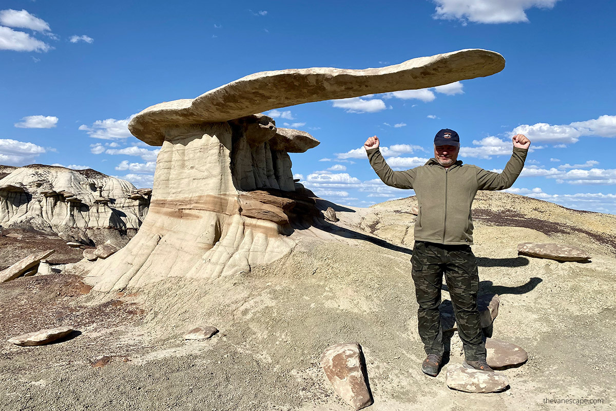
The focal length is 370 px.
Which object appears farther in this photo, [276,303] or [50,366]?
[276,303]

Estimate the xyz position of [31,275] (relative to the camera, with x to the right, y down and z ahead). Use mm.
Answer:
(-6587, 1666, 8859)

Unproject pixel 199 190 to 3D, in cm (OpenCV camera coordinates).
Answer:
(-223, -31, 770)

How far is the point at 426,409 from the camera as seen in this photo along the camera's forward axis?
365cm

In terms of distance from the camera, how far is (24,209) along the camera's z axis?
2238 cm

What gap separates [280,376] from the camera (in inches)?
161

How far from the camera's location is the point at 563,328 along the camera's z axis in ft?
15.7

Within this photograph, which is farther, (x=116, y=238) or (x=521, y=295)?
(x=116, y=238)

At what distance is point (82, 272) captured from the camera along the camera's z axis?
338 inches

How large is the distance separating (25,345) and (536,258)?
7.91 metres

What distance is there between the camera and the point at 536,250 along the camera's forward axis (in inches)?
258

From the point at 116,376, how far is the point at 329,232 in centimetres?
545

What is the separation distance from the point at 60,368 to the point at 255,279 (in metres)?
2.94

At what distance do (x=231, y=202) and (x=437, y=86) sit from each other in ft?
14.1

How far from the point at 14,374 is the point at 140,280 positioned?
11.8 feet

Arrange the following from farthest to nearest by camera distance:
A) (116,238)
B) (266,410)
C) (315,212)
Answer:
(116,238) > (315,212) > (266,410)

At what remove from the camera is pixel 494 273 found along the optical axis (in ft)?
21.5

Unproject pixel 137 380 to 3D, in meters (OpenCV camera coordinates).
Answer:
(-1.71, 1.76, 3.73)

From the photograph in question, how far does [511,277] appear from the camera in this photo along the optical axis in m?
6.20

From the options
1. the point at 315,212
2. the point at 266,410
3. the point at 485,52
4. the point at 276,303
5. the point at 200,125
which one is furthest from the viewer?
the point at 315,212

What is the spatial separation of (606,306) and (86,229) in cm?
2533

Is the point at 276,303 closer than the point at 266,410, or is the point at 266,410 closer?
the point at 266,410

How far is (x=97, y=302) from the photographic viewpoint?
6.91m
